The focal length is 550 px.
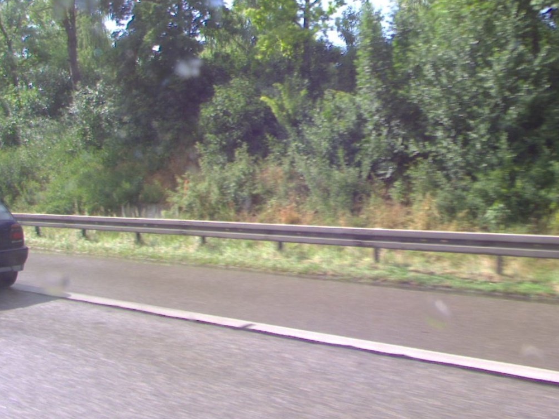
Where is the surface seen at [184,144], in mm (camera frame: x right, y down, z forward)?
(-3388, -2233, 19839)

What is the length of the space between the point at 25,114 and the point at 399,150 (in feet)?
66.8

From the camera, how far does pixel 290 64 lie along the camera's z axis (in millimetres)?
18415

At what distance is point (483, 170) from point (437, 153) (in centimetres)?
118

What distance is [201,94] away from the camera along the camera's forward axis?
68.4 ft

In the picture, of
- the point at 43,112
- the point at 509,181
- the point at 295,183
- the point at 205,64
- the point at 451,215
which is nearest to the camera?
the point at 509,181

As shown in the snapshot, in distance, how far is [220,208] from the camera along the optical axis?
15240mm

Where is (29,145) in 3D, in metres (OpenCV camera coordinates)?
(-11.03, -2.76, 25.15)

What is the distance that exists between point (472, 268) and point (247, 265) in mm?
3911

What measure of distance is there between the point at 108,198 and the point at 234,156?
4.30 metres

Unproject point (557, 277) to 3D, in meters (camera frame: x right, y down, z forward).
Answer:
(4.07, 0.96, 7.81)

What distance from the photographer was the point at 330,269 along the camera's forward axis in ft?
29.8

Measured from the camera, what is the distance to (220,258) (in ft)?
34.4

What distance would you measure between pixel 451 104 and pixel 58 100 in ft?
66.2

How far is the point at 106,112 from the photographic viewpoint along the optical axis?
23.3 meters

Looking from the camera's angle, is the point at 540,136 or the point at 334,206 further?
the point at 334,206

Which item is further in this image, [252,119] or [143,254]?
[252,119]

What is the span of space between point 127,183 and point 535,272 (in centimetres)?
1241

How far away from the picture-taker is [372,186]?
535 inches

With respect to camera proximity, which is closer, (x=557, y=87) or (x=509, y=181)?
(x=509, y=181)

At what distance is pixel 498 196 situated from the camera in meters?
10.9

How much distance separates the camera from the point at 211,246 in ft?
37.6

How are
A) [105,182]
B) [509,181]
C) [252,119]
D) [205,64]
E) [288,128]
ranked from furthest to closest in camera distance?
[205,64], [105,182], [252,119], [288,128], [509,181]
